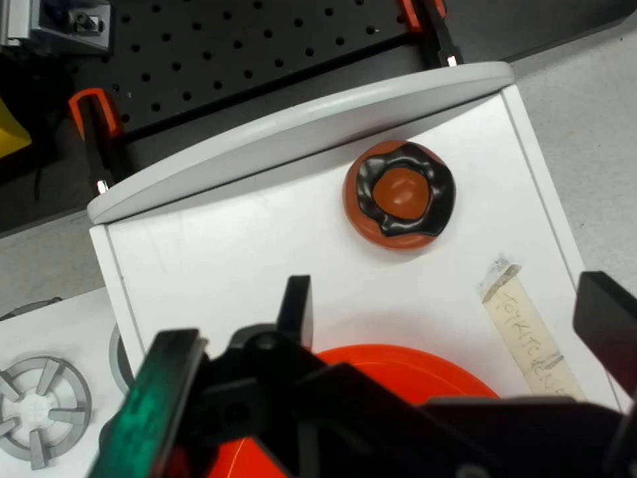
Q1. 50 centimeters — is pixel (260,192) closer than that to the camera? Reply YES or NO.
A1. YES

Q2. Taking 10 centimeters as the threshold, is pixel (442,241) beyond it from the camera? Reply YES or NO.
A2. YES

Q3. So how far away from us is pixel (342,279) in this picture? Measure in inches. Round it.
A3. about 11 inches

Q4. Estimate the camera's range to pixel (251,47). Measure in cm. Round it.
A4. about 39 centimeters

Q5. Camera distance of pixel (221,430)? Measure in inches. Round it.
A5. about 5 inches

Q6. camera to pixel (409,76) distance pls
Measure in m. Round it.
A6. about 0.23 meters

